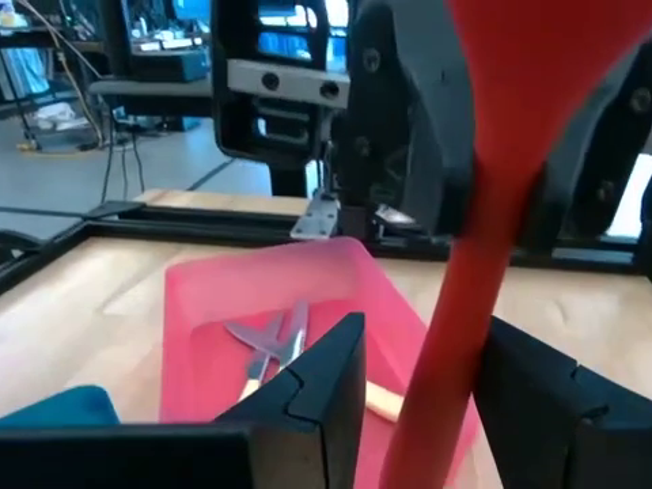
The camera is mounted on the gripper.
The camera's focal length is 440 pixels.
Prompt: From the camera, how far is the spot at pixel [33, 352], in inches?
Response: 16.3 inches

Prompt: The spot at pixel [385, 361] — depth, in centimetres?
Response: 37.2 centimetres

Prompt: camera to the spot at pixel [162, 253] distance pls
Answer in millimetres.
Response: 574 millimetres

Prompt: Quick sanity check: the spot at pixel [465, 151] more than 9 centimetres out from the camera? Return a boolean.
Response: False

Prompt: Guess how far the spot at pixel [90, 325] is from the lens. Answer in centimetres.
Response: 44.8 centimetres

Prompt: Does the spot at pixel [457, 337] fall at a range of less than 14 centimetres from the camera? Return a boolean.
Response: True

